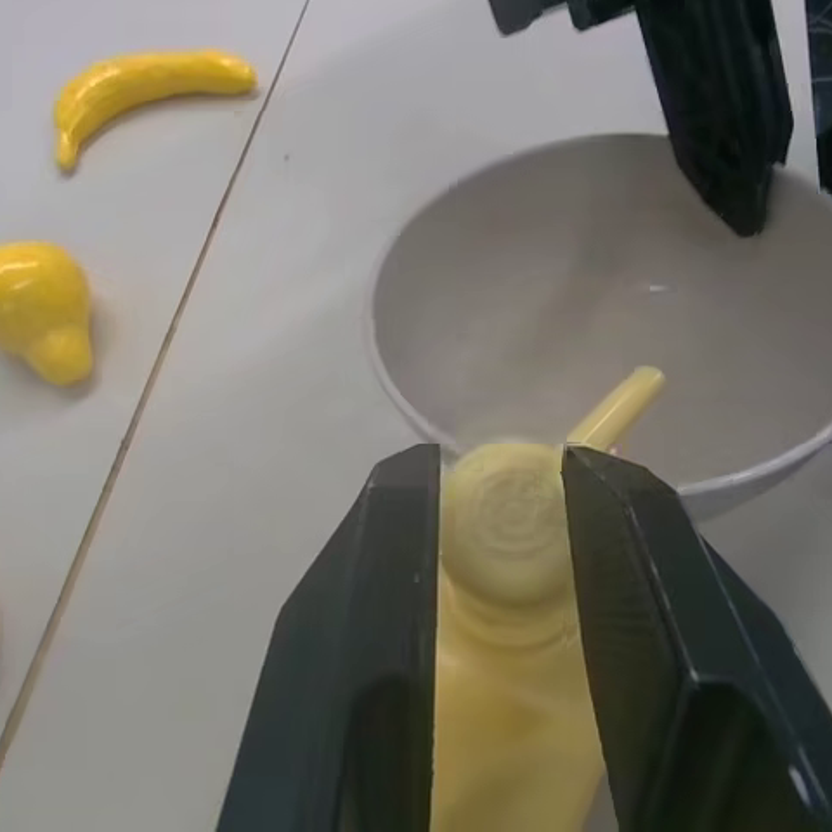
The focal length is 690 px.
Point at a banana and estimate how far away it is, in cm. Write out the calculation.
Position in the image: (127, 82)
Edge pixels: (55, 129), (225, 54)
Span in the image = sqrt((225 - 55)^2 + (129 - 54)^2) = 186 px
Real span: about 11.3 cm
Depth = focal length * real span / span in the image = 690 * 11.3 / 186 = 41.9 cm
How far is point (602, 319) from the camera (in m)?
0.223
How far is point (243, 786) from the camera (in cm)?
5.4
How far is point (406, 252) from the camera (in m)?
0.200
